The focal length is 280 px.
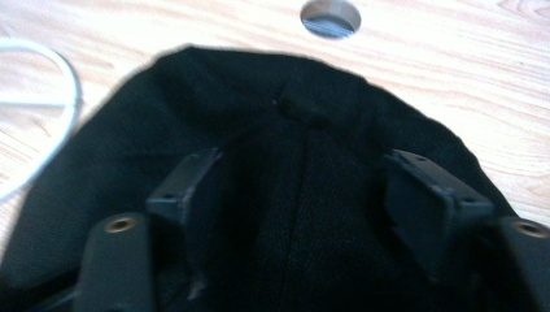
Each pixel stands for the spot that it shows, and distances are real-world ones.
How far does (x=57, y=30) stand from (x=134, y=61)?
80 mm

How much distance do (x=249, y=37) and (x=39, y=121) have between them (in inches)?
6.60

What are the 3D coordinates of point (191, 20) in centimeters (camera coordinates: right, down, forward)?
(-7.3, -11.9, 24.6)

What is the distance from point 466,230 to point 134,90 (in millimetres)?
183

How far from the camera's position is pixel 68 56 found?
0.734 ft

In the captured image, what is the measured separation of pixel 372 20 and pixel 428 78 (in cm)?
7.4

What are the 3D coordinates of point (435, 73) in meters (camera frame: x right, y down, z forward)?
(0.125, -0.064, 0.217)

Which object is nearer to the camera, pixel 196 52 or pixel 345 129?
pixel 345 129

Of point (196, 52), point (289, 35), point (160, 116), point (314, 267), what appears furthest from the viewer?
point (289, 35)

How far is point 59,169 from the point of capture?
146 millimetres

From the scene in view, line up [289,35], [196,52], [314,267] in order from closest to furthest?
[314,267] → [196,52] → [289,35]

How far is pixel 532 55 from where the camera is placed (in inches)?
8.90

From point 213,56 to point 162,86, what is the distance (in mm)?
42

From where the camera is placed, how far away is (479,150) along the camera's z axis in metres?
0.188

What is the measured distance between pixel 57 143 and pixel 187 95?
95 millimetres

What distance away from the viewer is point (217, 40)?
23.5cm

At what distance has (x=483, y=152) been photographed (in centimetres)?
18.7

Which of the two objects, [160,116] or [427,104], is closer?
[160,116]

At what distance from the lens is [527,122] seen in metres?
0.198

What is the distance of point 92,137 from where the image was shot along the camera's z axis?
0.528ft

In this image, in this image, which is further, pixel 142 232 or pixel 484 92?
pixel 484 92

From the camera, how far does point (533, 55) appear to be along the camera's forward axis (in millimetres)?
226

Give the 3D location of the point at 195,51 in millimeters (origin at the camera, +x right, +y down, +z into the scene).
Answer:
(-55, -73, 197)
